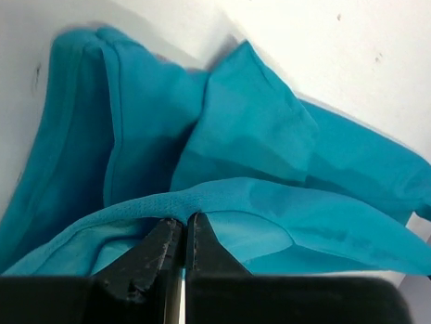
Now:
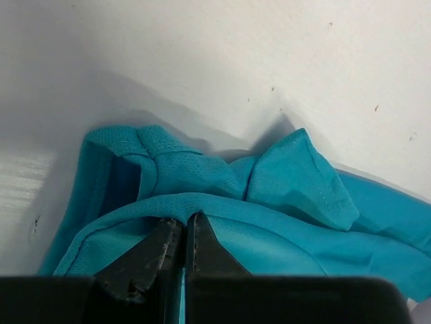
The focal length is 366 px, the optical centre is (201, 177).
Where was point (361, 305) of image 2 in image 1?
on the gripper
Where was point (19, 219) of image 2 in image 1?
[23, 64]
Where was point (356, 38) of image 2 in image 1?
out of view
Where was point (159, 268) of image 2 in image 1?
on the gripper
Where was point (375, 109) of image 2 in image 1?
[338, 18]
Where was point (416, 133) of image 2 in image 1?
[381, 54]
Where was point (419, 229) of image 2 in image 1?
[398, 162]
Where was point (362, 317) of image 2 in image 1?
on the gripper
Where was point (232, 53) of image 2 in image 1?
out of view
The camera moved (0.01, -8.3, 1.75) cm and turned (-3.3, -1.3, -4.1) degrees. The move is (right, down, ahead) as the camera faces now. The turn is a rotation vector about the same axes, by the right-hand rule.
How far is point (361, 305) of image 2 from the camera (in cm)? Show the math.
Same point in image 1: it moves with the camera, so can't triangulate
Depth by eye ≈ 3.2 cm
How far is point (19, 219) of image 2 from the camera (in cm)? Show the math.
Same point in image 1: (23, 64)
Lens distortion: small
Without the rotation = (23, 64) rotated by (3.3, 1.3, 4.1) degrees = (39, 29)
Parallax in y = 29 - 219 = -190 px
Pixels from centre = 29 - 177 = -148 px
Depth = (focal length · move down - pixels from centre · move ahead) / parallax = (366 · (-8.3) - (-148) · 1.75) / (-190) = (-3037.8 - (-259)) / (-190) = -2778.8 / (-190) = 14.6 cm
